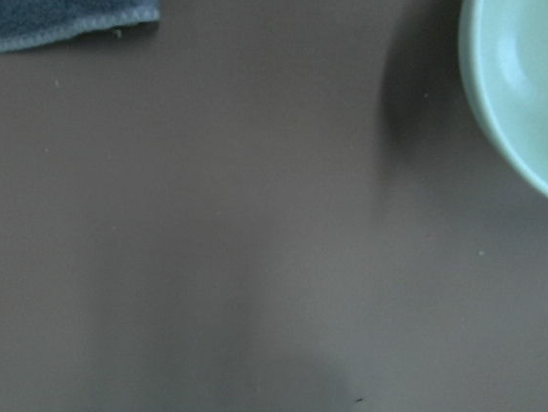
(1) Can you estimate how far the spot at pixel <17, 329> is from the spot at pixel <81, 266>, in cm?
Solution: 5.4cm
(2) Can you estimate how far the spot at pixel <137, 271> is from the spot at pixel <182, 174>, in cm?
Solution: 5.7cm
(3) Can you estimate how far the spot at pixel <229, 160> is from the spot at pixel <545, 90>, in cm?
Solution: 14.0cm
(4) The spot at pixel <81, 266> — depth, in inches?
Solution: 8.9in
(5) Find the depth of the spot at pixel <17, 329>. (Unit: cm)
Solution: 23.8cm
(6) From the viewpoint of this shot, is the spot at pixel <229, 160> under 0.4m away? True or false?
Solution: true
